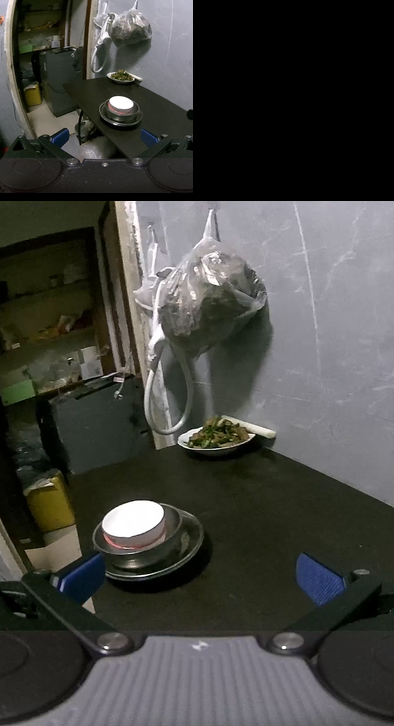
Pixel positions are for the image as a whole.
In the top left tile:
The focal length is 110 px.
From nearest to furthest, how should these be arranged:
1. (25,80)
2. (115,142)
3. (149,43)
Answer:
1. (115,142)
2. (149,43)
3. (25,80)

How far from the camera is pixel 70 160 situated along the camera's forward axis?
0.058 metres

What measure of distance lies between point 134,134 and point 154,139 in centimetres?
27.5

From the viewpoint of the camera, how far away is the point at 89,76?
1.068 metres

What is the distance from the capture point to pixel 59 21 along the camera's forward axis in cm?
160.2

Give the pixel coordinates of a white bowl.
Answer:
(121, 102)

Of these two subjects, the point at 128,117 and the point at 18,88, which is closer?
the point at 128,117

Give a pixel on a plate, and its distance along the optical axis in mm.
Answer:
[137, 117], 380 mm

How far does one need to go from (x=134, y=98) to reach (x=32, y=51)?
1.789m

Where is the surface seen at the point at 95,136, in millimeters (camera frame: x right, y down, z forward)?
(-12, 391, 1056)

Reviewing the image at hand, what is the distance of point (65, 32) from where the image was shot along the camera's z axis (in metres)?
1.690

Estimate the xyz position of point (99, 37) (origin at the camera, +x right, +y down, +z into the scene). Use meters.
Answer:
(0.015, -0.447, 0.758)

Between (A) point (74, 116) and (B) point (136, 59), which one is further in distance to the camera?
(A) point (74, 116)

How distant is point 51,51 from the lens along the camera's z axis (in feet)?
3.984

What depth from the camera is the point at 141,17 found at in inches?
19.33

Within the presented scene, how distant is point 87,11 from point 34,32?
4.056 ft

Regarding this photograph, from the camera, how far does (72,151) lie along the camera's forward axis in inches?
40.91

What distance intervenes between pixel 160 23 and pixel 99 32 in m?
0.523

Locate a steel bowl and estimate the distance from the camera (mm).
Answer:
[121,113], 352 mm

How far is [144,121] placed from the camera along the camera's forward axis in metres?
0.410
